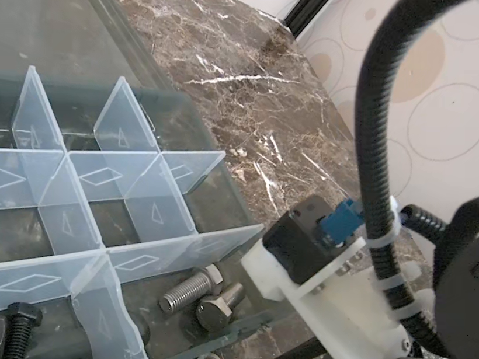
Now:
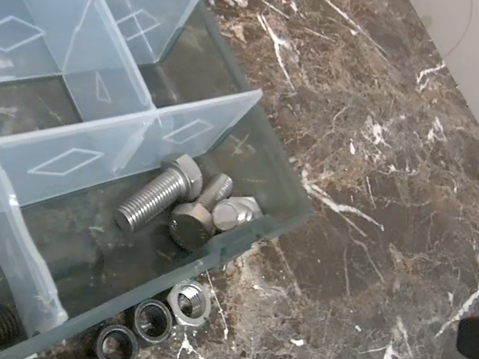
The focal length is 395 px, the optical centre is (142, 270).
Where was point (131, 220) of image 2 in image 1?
[172, 305]
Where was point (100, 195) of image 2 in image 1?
[147, 285]
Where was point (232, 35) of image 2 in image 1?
[236, 176]
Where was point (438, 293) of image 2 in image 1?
out of view
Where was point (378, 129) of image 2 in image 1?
hidden
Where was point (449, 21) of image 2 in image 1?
[394, 173]
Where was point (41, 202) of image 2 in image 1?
hidden
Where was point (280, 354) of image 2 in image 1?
out of view
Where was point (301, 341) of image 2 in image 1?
out of view
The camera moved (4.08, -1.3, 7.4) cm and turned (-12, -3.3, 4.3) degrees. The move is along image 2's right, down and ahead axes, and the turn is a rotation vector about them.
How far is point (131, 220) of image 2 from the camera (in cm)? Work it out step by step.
In image 1: (172, 305)
Lens distortion: small
Without the rotation = (172, 305) rotated by (12, 3.3, -4.3) degrees = (195, 219)
Disparity in x = 195 − 131 = 64 px
Pixels from centre = 195 − 142 = 53 px
Depth = (focal length × move right − pixels from centre × move ahead) / disparity = (395 × 4.08 − 53 × 7.4) / 64 = (1611.6 − 392.2) / 64 = 1219.4 / 64 = 19.1 cm
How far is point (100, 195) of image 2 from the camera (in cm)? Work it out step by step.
In image 1: (147, 285)
Lens distortion: small, but non-square pixels can throw off triangulation
Estimated depth ≈ 21.1 cm
